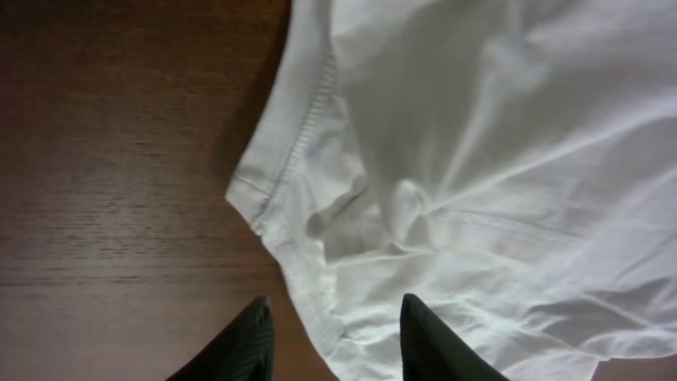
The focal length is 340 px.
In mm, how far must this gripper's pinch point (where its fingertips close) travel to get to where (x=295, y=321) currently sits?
134

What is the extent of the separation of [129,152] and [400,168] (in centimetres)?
12.2

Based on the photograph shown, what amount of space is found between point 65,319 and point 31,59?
15.6 cm

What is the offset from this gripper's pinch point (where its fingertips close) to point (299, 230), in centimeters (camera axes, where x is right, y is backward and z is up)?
(-1.9, -7.8, 1.4)

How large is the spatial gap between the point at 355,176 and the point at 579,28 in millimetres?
108

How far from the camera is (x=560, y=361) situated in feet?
0.855

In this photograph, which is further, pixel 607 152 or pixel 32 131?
pixel 607 152

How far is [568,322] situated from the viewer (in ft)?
0.768

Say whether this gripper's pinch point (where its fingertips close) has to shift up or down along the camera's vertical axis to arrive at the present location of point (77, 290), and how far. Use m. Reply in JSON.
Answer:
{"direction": "down", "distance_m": 0.022}

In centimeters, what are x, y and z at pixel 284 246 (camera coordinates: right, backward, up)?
(-2.8, -17.3, -2.7)

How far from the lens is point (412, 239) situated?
186 mm

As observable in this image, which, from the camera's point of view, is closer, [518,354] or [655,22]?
[655,22]

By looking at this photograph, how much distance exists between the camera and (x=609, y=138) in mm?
160

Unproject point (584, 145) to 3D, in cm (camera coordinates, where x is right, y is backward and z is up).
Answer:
(11.6, -16.2, 2.2)

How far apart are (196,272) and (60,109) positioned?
3.94 inches

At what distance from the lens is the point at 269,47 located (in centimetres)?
13.1

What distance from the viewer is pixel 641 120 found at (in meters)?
0.156

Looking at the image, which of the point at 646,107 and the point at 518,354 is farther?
the point at 518,354

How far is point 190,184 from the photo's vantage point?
161 mm

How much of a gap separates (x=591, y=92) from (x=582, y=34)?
0.088 feet

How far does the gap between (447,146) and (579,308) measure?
0.163 m

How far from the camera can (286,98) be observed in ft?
0.459

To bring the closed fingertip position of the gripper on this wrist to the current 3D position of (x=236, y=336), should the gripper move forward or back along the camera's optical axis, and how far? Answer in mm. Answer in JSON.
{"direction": "back", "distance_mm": 26}

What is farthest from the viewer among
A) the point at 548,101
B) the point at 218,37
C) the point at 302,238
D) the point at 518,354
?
the point at 518,354

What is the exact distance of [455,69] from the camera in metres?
0.139

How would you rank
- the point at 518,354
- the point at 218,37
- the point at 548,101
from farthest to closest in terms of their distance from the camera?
1. the point at 518,354
2. the point at 548,101
3. the point at 218,37

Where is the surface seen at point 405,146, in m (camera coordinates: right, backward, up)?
(0.030, -0.157, 0.021)
